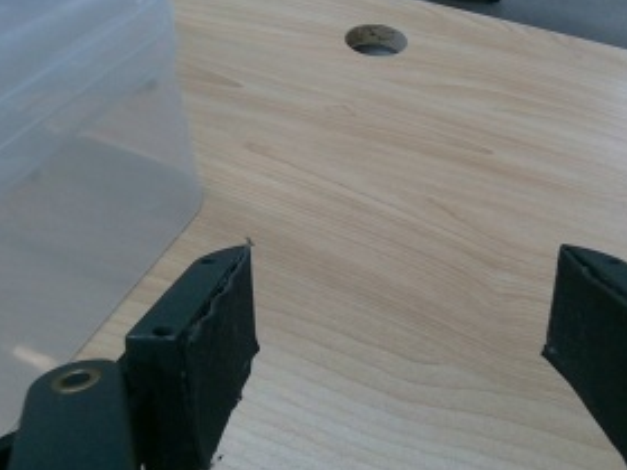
The spot at x=68, y=271 appears at a camera distance of 19.9 cm.
In the depth comparison of the spot at x=583, y=95 and the spot at x=285, y=267, the closer one is the spot at x=285, y=267.
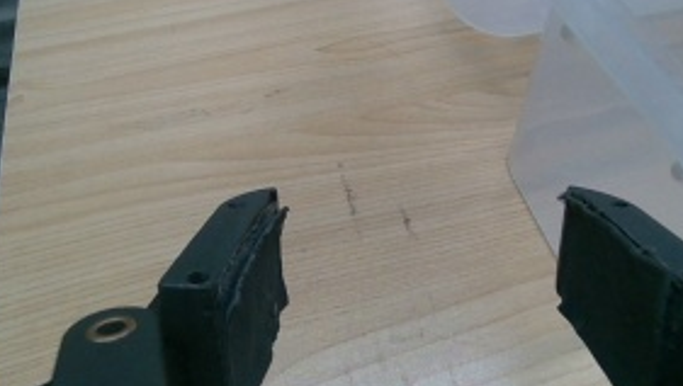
The spot at x=198, y=367 appears at a camera distance of 7.2 cm.
In the depth comparison of the spot at x=497, y=52 and the spot at x=548, y=200, the closer one is the spot at x=548, y=200.
